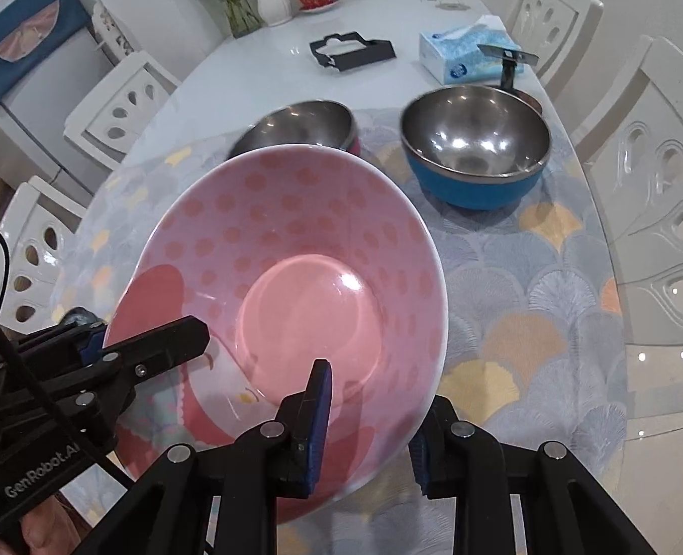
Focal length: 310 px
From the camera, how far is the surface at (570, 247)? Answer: 19.1 centimetres
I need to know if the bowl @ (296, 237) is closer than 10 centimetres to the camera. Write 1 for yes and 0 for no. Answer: 0
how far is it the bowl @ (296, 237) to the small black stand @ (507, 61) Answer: 33.3 centimetres
